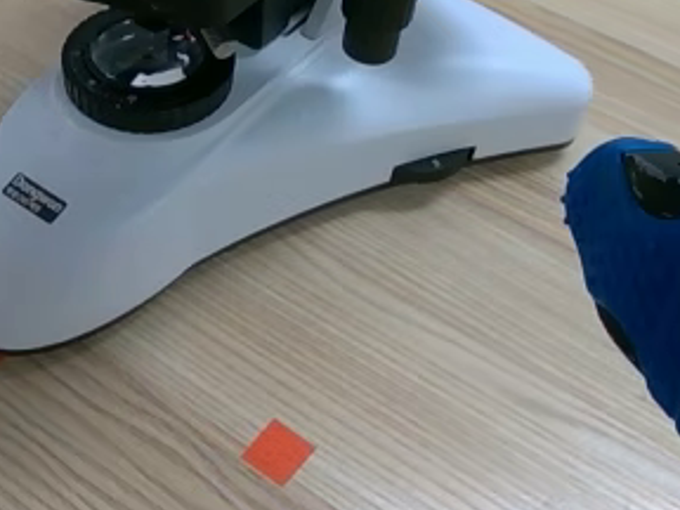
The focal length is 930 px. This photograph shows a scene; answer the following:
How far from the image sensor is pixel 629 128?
1.568 feet

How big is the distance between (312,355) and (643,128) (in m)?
0.225

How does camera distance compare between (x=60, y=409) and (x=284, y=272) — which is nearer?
(x=60, y=409)

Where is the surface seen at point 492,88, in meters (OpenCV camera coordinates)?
(0.068, -0.075, 0.412)

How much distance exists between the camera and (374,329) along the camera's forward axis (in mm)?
380

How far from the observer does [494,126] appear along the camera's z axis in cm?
41.9

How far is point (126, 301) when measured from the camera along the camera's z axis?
1.136 feet

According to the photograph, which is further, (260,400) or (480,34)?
(480,34)

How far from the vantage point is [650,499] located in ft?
1.155

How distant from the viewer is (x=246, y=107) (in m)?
0.349

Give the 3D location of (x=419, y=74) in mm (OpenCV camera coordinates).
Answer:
(34, -79, 398)

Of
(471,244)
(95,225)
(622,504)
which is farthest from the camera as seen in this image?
(471,244)

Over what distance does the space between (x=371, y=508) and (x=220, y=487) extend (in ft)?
0.174

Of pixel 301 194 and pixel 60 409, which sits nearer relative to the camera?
pixel 60 409

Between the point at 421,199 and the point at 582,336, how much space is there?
0.092m

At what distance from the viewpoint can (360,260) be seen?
400 millimetres

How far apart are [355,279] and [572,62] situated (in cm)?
15.0

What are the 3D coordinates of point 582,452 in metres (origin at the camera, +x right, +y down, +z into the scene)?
(0.089, 0.072, 0.359)

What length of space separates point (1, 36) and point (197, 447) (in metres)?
0.251

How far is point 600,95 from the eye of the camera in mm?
492

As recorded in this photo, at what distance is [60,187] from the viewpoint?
326mm

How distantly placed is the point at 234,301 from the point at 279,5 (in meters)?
0.120

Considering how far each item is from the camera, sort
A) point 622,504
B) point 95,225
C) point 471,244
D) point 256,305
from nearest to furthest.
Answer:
point 95,225
point 622,504
point 256,305
point 471,244
